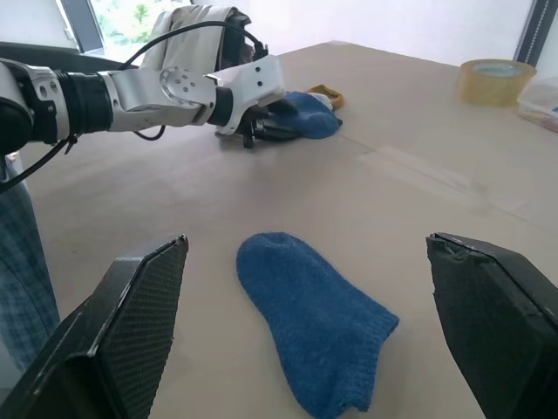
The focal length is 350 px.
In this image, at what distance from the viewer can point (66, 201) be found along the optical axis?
40.4cm

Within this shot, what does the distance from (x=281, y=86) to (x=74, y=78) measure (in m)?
0.21

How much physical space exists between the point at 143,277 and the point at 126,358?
1.6 cm

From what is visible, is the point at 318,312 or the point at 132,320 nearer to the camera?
the point at 132,320

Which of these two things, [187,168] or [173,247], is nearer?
[173,247]

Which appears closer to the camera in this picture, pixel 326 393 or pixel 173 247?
pixel 173 247

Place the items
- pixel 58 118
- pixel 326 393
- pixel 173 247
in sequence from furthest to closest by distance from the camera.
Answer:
1. pixel 58 118
2. pixel 326 393
3. pixel 173 247

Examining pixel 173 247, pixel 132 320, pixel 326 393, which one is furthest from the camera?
pixel 326 393

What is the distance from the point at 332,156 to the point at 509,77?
33.2cm

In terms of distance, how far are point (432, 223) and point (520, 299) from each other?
292mm

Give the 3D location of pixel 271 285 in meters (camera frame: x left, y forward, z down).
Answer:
(0.003, 0.280, 0.062)

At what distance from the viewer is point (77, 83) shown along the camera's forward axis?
32.5 cm

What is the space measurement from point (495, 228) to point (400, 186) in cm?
10.3

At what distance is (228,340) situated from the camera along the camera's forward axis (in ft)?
0.82

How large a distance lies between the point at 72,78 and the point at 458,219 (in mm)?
401

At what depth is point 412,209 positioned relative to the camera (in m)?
0.35

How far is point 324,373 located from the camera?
21.7cm

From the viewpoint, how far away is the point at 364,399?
0.20 metres

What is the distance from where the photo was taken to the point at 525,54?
2.432 ft

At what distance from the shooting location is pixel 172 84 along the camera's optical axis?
0.37 meters

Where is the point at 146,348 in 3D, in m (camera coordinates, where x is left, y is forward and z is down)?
(0.027, 0.071, 0.029)

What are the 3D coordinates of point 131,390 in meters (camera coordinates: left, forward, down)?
(0.027, 0.064, 0.034)

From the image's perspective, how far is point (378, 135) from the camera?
1.605 feet
